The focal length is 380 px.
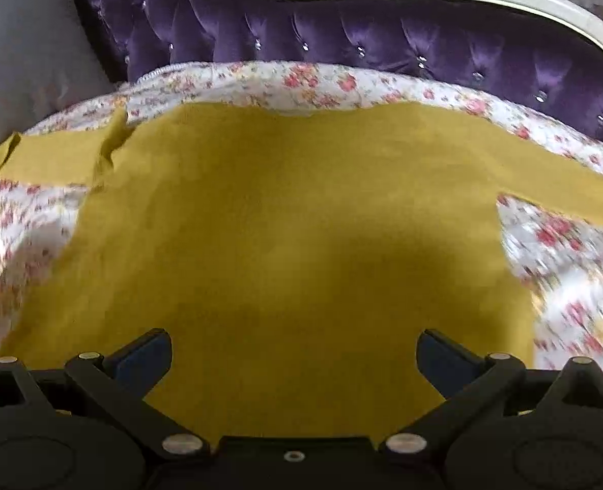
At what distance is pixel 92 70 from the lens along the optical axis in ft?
1.851

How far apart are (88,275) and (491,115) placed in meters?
0.490

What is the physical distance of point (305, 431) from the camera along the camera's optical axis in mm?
180

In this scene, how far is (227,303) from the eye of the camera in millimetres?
250

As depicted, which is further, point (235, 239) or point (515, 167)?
point (515, 167)

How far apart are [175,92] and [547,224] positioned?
550mm

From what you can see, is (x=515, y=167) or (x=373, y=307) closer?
(x=373, y=307)

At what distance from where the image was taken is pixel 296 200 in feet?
1.062

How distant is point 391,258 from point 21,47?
2.202 feet

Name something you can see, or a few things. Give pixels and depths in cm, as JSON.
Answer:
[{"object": "mustard-yellow sweater", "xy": [292, 228], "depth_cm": 29.9}, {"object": "floral sheet", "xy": [598, 298], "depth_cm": 23.5}]

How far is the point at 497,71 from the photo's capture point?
440mm

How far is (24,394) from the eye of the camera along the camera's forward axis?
0.060 meters

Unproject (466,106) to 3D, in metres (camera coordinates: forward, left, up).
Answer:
(0.443, -0.217, 0.182)

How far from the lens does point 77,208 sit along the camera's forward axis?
13.16 inches

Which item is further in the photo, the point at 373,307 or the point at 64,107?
the point at 64,107

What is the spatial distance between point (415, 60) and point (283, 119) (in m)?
0.232

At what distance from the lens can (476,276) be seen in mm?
247

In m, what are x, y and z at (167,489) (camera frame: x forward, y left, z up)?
(0.045, 0.020, -0.036)
